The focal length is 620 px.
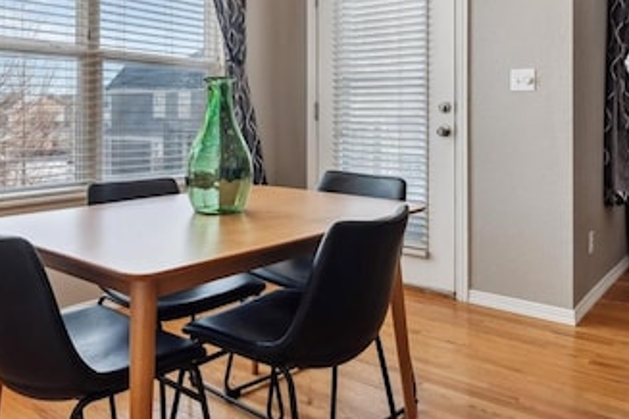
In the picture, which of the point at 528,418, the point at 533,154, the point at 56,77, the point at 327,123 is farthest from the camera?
the point at 327,123

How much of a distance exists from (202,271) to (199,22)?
2654mm

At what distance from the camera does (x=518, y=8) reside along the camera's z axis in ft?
10.8

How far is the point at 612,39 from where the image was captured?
376 cm

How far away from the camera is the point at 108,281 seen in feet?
4.29

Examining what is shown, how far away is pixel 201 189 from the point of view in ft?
6.22

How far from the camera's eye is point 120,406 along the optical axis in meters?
2.22

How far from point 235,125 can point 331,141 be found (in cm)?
223

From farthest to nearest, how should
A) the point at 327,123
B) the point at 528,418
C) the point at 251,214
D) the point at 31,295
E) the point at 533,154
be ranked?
the point at 327,123, the point at 533,154, the point at 528,418, the point at 251,214, the point at 31,295

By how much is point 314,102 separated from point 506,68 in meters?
1.23

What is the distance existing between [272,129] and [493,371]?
2200mm

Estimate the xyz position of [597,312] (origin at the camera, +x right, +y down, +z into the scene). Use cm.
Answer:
(144, 51, 357)

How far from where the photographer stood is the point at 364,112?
3911mm

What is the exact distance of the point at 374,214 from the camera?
1983 millimetres

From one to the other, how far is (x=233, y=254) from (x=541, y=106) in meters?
2.38

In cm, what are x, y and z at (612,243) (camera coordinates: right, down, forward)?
(178, 18, 415)

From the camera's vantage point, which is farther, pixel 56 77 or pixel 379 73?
pixel 379 73

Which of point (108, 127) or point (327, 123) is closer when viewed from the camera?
point (108, 127)

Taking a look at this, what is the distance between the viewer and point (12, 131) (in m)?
2.64

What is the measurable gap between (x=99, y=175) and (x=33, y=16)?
871 millimetres

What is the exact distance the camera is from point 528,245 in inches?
135

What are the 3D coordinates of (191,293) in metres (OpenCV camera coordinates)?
(-0.41, 0.27, 2.07)

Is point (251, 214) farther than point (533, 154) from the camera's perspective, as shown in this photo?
No
